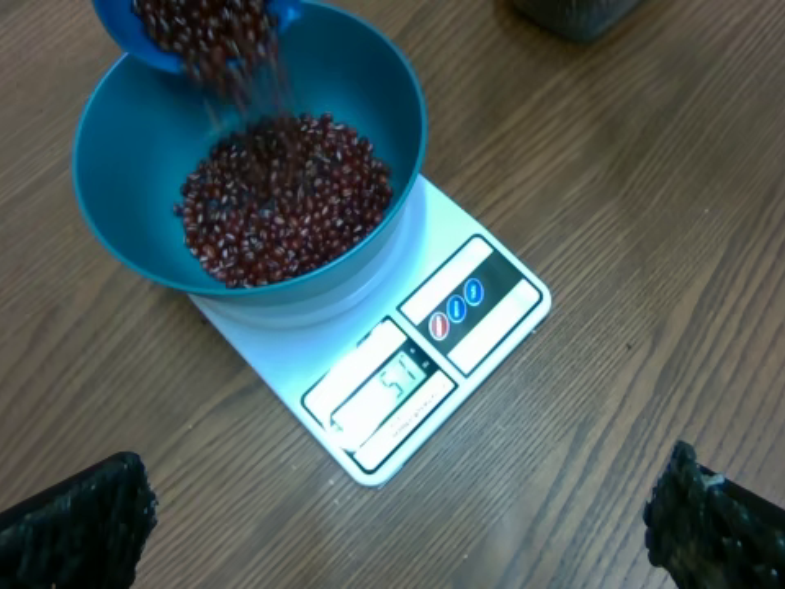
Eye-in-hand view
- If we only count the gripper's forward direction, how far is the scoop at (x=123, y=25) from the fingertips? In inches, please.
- The remaining forward travel before the fingers are even with the scoop at (x=123, y=25) is 6.8 in.
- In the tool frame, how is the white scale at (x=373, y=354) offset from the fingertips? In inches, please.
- The fingertips will meet the white scale at (x=373, y=354) after a gripper-frame move of 0.8 in left, 3.4 in down and 7.0 in forward.
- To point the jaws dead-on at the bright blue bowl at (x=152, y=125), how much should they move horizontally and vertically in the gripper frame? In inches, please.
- In the tool frame, pointing the fingers straight at the bright blue bowl at (x=152, y=125) calls for a shift of 5.6 in left and 1.1 in up.
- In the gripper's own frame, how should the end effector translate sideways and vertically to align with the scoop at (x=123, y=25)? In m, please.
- To line the gripper up with the scoop at (x=123, y=25) in its own frame, it should move 0.118 m left and 0.077 m up.
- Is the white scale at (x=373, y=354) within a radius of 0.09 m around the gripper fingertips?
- No.
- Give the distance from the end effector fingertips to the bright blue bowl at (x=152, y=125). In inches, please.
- The gap from the gripper tips to the bright blue bowl at (x=152, y=125) is around 10.7 in.
